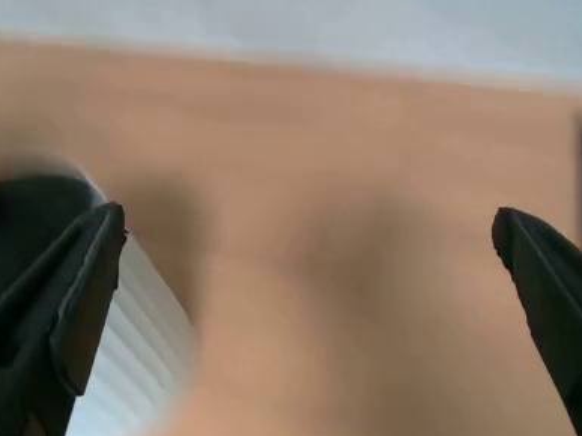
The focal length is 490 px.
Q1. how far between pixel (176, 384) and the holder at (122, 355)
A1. The holder at (122, 355) lies at a distance from pixel (176, 384) of about 10.9 cm.

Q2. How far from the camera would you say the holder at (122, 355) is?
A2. The holder at (122, 355) lies at roughly 33.5 cm from the camera.

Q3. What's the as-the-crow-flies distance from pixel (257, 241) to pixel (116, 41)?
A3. The real-world distance between pixel (257, 241) and pixel (116, 41) is approximately 47.6 cm.

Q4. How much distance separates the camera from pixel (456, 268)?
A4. From the look of it, pixel (456, 268) is 50.2 cm from the camera.

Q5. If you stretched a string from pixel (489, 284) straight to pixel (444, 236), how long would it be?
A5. The distance from pixel (489, 284) to pixel (444, 236) is 7.0 cm.

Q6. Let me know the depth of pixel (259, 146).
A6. Seen from the camera, pixel (259, 146) lies at a depth of 64.8 cm.

